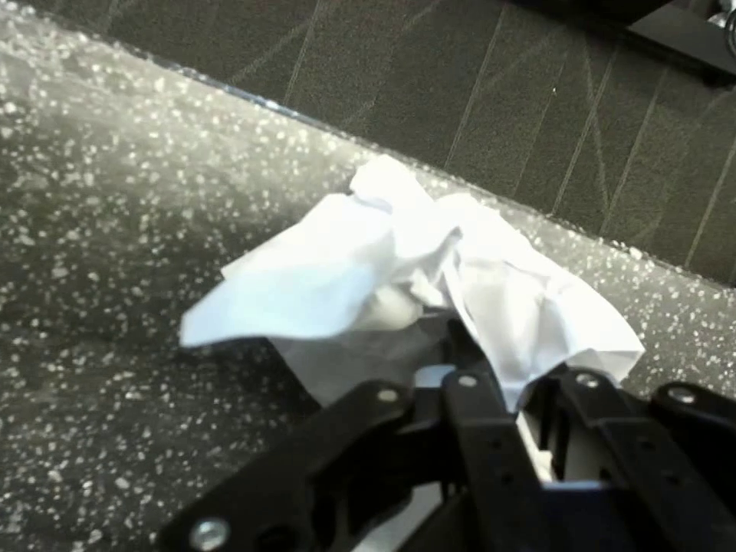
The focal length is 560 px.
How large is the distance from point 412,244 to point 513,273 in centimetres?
2.7

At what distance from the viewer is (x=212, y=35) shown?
38.12 inches

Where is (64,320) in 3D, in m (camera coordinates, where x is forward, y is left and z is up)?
(0.167, 0.088, -0.013)

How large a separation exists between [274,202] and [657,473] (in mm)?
122

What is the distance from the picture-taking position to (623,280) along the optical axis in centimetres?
18.3

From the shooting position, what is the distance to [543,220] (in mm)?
178

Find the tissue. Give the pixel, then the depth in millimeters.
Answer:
(391, 245), 147 millimeters

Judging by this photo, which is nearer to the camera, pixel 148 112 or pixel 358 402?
pixel 358 402

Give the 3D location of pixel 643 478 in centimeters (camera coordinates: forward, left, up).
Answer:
(8.7, -4.4, -3.2)

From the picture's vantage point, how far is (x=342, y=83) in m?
0.995

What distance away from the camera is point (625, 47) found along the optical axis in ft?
3.400

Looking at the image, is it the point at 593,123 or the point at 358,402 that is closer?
the point at 358,402

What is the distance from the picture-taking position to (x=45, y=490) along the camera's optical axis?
0.565ft

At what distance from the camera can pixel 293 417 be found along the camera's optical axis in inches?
6.98

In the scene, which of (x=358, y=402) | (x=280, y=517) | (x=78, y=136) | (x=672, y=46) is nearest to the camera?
(x=280, y=517)

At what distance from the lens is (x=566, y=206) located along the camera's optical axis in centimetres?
106.5

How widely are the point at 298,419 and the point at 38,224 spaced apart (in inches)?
3.70

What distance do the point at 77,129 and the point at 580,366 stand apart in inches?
5.93
